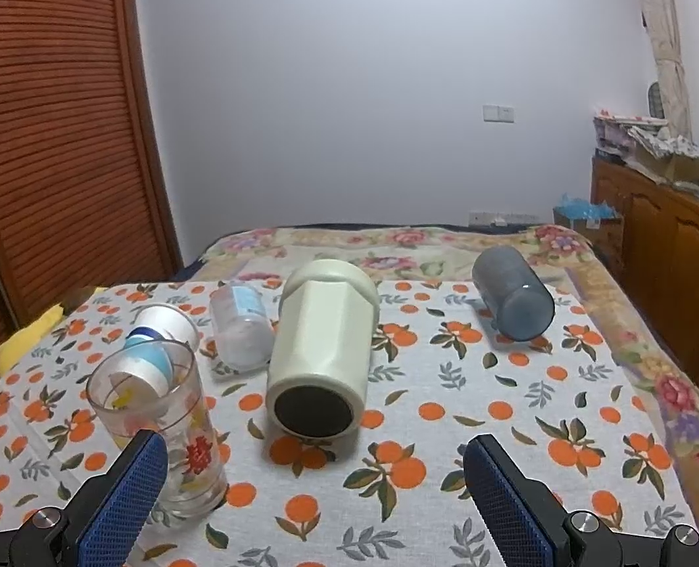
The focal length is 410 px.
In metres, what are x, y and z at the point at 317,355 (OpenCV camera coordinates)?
(-0.021, 0.048, 0.263)

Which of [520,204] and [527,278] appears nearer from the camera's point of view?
[527,278]

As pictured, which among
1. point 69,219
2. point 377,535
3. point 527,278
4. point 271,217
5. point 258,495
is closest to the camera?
point 377,535

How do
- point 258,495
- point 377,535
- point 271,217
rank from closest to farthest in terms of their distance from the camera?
point 377,535 → point 258,495 → point 271,217

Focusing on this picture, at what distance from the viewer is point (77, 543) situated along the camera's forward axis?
0.174ft

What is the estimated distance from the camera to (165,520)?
0.21m

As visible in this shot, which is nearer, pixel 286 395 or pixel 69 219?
pixel 286 395

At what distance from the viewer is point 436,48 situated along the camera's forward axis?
185.6 centimetres

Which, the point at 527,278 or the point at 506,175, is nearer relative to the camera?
the point at 527,278

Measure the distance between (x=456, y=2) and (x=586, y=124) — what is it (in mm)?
980

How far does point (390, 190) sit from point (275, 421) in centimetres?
207.8

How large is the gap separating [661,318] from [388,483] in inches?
68.29

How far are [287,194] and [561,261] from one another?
5.210 feet

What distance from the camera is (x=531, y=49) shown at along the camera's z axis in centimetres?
178.4

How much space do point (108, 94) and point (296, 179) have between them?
1298 millimetres

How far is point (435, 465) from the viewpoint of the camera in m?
0.25

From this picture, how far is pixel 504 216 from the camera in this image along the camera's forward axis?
2.23m

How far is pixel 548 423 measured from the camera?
0.915ft

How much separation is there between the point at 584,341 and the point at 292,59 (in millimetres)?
2096

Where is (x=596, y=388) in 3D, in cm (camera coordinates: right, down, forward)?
(22.5, 8.7, 30.6)

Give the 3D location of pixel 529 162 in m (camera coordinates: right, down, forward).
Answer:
(1.022, -0.700, 2.073)

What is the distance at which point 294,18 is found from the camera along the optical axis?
1831mm

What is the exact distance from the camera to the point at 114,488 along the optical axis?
2.85 inches
